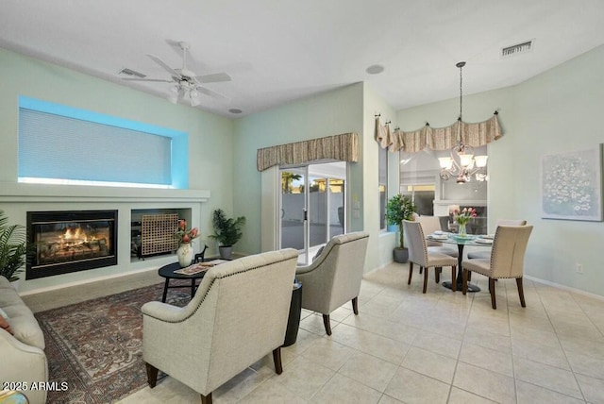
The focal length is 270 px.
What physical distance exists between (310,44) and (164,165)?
400 cm

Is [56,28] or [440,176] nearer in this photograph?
[56,28]

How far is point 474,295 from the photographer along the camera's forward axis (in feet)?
11.8

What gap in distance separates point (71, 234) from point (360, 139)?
4865 millimetres

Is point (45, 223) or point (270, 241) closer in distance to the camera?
point (45, 223)

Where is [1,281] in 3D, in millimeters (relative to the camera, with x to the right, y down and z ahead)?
(-2922, 775, 2600)

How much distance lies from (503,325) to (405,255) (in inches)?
102

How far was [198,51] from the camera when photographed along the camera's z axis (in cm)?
353

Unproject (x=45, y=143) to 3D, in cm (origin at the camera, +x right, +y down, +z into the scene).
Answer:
(-401, -91, 419)

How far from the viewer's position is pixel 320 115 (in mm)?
4922

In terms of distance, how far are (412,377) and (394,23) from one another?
11.2ft

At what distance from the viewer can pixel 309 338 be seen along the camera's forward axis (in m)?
2.51

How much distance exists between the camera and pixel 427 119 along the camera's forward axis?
212 inches

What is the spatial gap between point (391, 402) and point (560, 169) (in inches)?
167

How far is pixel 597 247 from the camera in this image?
138 inches

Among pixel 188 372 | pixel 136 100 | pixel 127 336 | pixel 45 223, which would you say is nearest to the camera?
pixel 188 372

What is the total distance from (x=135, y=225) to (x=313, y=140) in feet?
12.2

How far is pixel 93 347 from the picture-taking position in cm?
232

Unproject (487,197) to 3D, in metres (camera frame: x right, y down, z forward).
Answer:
(3.40, -0.08, 4.90)

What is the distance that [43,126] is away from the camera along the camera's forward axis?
4.15 m

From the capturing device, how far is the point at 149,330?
1.71 metres

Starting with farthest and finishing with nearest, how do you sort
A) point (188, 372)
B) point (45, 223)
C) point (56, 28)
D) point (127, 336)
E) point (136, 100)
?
1. point (136, 100)
2. point (45, 223)
3. point (56, 28)
4. point (127, 336)
5. point (188, 372)
